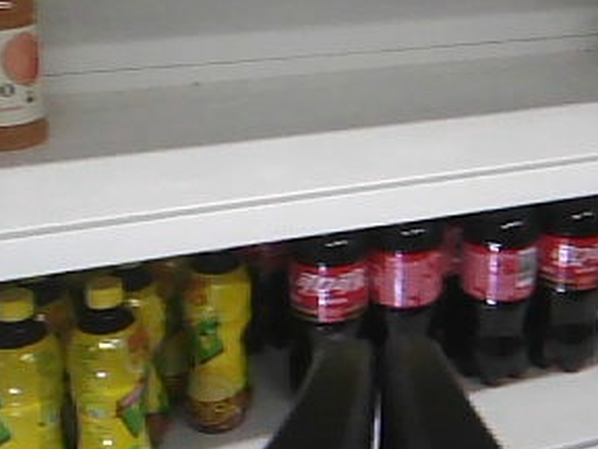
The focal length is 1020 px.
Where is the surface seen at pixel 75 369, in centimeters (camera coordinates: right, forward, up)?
(-17.9, 85.2, -11.6)

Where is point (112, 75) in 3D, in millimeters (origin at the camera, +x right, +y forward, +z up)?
(-187, 1040, 150)

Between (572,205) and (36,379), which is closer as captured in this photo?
(36,379)

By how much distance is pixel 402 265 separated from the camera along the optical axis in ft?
3.230

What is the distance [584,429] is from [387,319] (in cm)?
21.8

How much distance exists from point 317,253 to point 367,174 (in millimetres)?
164

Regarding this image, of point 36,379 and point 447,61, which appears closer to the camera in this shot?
point 36,379

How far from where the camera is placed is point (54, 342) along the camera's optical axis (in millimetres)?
843

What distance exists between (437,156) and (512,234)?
0.592ft

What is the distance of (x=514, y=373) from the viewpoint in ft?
3.486

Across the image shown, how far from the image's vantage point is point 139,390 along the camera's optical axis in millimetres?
869

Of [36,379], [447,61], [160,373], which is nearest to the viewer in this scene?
[36,379]

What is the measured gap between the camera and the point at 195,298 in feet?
3.078

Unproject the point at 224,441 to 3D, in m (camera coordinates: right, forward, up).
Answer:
(-0.069, 0.984, -0.203)

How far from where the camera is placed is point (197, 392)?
0.975 m

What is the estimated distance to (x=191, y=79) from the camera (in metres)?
1.061

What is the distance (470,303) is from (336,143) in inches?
10.00

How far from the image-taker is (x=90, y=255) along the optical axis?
0.737m

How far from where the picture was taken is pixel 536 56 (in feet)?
3.757

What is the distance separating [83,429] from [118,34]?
0.392m

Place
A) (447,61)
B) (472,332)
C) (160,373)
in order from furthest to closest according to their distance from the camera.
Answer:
1. (447,61)
2. (472,332)
3. (160,373)

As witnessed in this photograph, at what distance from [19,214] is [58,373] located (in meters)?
0.162

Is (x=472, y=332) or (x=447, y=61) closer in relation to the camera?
(x=472, y=332)
